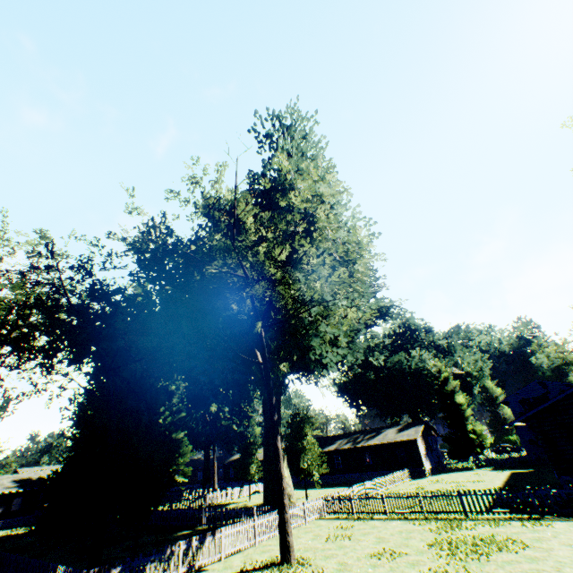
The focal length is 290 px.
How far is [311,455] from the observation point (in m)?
26.2

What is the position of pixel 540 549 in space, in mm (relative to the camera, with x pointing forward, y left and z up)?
(11125, -9856, -10204)

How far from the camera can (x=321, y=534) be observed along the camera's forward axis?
56.2 feet

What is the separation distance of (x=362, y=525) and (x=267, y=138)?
31.8m

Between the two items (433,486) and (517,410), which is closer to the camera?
(433,486)

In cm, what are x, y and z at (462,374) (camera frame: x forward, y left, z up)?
(5769, -3542, -1776)

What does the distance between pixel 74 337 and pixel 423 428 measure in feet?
148

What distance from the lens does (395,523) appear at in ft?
57.1

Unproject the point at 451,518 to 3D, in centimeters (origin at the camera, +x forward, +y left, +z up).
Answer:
(1680, -968, -1362)

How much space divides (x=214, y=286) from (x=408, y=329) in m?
57.4

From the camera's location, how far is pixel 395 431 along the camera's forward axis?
42.5 metres

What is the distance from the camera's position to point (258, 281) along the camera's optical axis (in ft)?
54.4

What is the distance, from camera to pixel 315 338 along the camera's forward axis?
70.2 feet

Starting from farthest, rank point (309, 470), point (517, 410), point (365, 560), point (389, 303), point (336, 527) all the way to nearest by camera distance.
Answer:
point (517, 410), point (389, 303), point (309, 470), point (336, 527), point (365, 560)

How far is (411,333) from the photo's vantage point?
6291 centimetres

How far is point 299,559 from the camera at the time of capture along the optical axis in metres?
13.4

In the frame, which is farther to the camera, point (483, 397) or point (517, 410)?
point (483, 397)

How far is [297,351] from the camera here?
22.8 m

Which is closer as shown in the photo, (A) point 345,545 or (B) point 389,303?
(A) point 345,545

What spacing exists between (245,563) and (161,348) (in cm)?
1313

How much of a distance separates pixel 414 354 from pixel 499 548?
4648 cm

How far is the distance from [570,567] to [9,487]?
62.7 metres

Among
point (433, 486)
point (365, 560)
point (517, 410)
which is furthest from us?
point (517, 410)
